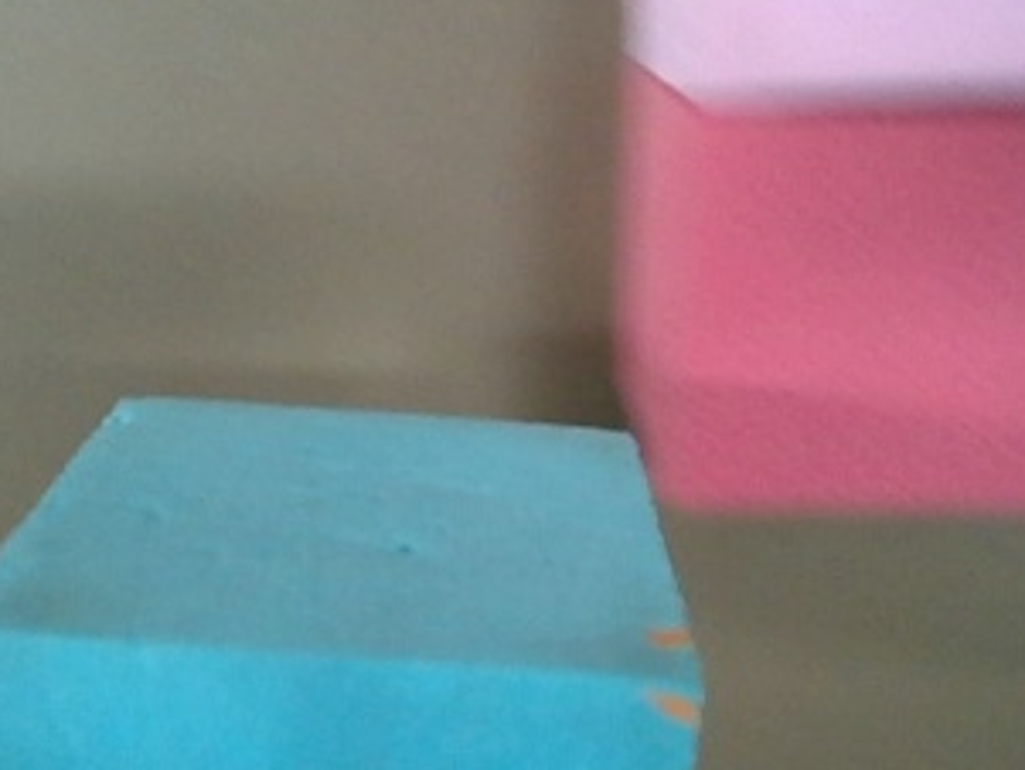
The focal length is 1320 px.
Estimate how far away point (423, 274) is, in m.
0.250
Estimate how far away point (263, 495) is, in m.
0.129
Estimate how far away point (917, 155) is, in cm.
18.3
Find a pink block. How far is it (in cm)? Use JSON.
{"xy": [853, 291], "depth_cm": 18.9}
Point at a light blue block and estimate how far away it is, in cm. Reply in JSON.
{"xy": [325, 693], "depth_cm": 10.3}
